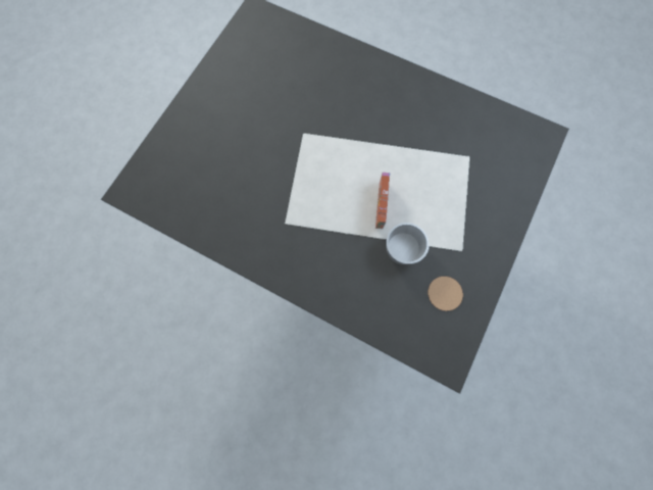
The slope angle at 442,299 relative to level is 0°.
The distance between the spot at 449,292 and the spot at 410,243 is 0.162m.
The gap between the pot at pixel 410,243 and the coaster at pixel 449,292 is 0.070m.
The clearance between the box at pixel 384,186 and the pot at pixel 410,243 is 0.022m.
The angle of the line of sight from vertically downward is 14°.
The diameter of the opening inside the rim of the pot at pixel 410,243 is 0.099m.
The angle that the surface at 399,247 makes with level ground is 0°.
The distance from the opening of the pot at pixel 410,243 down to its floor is 0.053m.
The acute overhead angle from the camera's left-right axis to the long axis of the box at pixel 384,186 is 83°.
